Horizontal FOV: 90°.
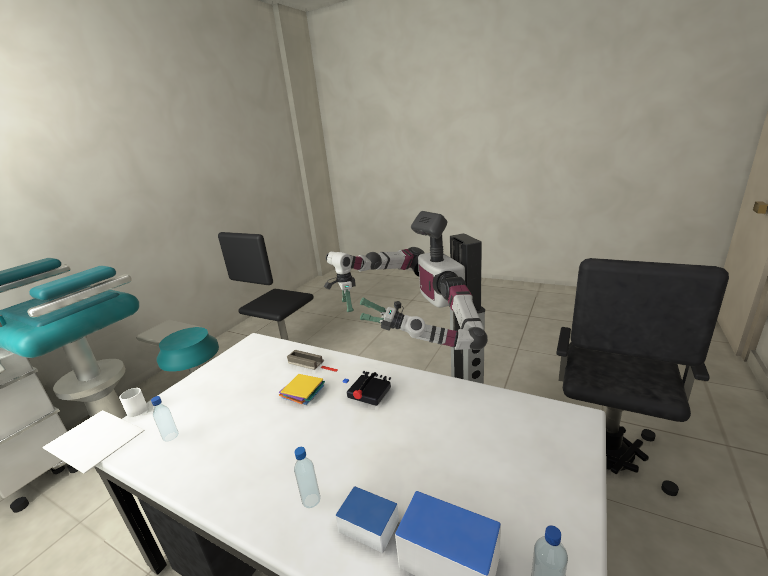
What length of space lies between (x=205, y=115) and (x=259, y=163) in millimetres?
706

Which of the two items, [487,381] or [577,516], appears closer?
[577,516]

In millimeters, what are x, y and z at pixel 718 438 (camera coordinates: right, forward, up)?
(1868, 2131, -840)

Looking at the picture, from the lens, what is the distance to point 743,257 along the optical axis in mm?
2857

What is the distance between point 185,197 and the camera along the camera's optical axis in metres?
3.312

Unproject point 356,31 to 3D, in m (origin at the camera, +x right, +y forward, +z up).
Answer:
(-0.295, 4.097, 2.754)

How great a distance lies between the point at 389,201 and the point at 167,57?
101.03 inches

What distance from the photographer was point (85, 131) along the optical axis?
2.615 meters

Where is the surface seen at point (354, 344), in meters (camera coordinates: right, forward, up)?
(-0.263, 3.400, -0.503)

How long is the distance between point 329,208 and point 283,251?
3.172 feet

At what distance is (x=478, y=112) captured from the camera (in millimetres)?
3856

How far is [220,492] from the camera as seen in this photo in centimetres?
120.0

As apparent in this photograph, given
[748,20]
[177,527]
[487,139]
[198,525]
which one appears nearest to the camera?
[198,525]

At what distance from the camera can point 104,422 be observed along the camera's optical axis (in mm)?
1551

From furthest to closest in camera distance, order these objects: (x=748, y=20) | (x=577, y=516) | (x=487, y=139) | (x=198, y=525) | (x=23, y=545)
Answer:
1. (x=487, y=139)
2. (x=748, y=20)
3. (x=23, y=545)
4. (x=198, y=525)
5. (x=577, y=516)

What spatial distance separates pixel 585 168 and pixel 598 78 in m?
0.752

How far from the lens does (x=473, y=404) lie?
1.462 meters

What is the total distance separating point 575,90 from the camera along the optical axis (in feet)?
11.221

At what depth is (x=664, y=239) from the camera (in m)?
3.549

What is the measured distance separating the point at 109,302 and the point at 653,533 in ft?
9.723

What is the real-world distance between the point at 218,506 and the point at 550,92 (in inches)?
156.21

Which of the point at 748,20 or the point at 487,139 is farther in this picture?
the point at 487,139
